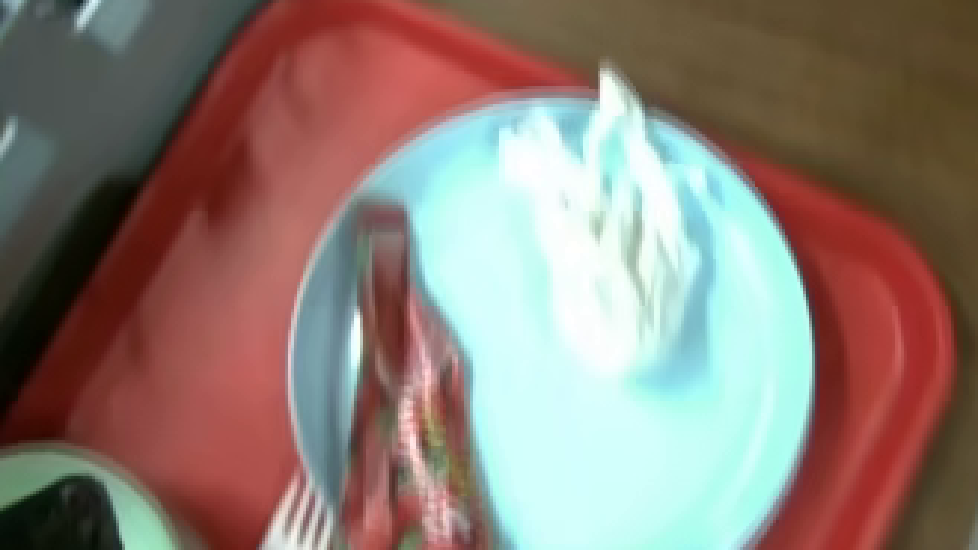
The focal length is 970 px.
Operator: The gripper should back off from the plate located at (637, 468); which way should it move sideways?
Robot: left
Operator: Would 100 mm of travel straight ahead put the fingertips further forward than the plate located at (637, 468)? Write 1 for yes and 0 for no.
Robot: 0
